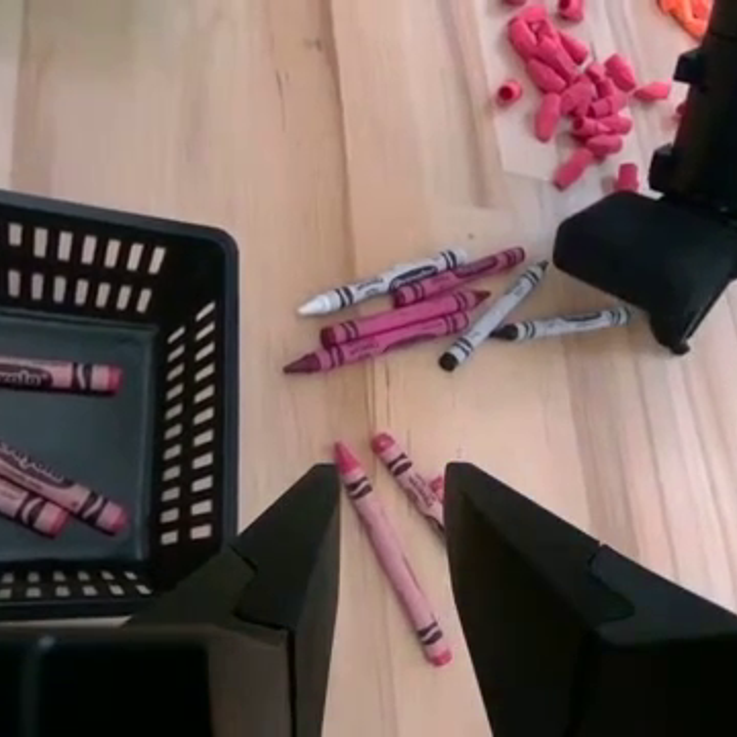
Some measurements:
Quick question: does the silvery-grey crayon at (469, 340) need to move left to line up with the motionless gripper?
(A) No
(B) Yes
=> B
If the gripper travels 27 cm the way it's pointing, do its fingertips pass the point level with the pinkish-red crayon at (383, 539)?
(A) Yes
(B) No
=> A
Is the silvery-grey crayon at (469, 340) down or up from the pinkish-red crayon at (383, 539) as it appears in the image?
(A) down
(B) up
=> B
